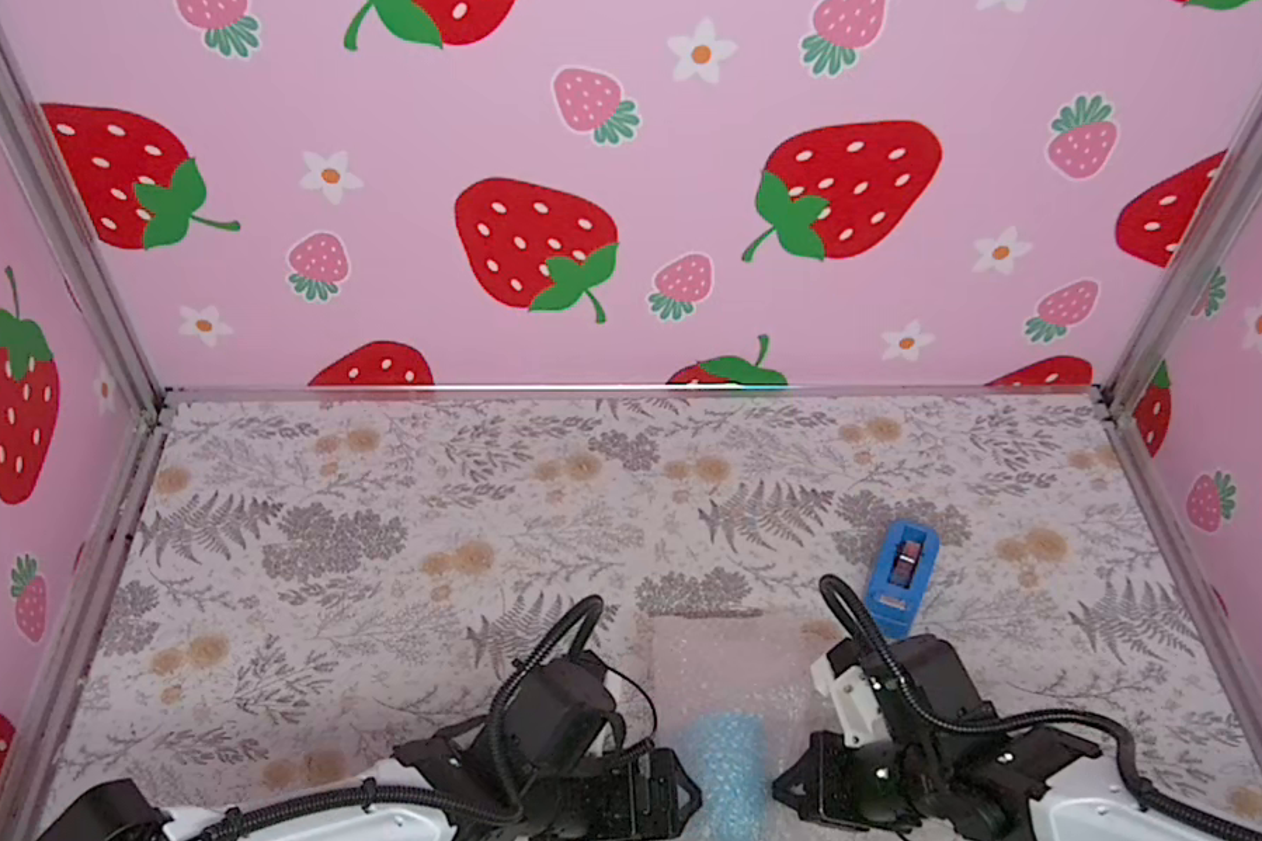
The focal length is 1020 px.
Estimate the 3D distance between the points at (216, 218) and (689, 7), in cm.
53.3
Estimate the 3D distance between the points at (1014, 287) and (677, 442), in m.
0.42
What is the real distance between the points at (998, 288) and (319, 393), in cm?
81.0
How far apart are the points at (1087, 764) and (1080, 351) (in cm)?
76.5
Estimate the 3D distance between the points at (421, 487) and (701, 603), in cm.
34.0
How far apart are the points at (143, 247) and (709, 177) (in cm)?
61.5
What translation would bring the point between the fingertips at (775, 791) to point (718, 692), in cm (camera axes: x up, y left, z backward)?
7.9, 4.6, -2.6
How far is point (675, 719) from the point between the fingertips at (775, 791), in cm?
10.2
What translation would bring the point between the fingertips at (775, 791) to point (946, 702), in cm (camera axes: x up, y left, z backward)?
11.2, -8.3, 17.7
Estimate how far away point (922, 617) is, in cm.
104.5
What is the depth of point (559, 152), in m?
1.03
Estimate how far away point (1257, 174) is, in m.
1.01
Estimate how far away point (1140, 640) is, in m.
1.03
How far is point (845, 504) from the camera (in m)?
1.14
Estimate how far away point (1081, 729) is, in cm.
66.1
